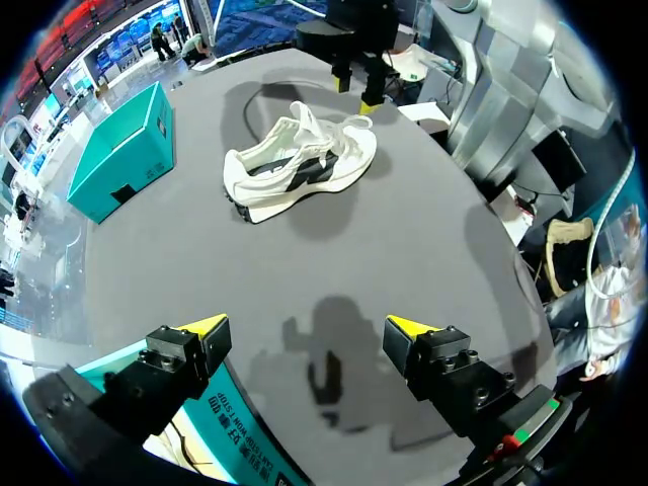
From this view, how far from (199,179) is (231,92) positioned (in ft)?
1.281

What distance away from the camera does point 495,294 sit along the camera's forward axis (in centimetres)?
29.8

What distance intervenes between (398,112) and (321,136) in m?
0.351

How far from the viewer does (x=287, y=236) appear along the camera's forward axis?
0.345 meters

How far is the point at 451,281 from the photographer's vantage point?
0.312 metres

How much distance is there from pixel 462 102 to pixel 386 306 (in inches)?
32.07

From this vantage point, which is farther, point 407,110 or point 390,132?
point 407,110

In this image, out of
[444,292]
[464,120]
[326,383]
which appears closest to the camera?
[326,383]

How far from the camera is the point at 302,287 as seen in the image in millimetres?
314

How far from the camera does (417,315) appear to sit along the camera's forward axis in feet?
0.966

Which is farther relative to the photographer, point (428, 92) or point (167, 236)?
point (428, 92)

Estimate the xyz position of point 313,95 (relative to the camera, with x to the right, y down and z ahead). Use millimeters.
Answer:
(-10, -417, 509)

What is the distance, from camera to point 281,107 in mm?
485

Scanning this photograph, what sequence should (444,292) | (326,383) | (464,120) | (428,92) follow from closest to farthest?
(326,383), (444,292), (464,120), (428,92)

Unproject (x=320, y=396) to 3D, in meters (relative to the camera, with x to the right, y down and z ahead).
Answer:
(0.005, 0.223, 0.250)

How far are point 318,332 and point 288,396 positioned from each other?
0.364 ft

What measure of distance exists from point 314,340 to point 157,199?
43.7 centimetres

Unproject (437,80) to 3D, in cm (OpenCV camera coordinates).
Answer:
(69.4, -92.6, 81.7)

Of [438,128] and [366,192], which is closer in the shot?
[366,192]

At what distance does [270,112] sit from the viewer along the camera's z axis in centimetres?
47.7

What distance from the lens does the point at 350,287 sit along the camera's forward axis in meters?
0.314

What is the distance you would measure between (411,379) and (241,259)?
0.305m

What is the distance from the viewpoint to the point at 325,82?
0.546 meters
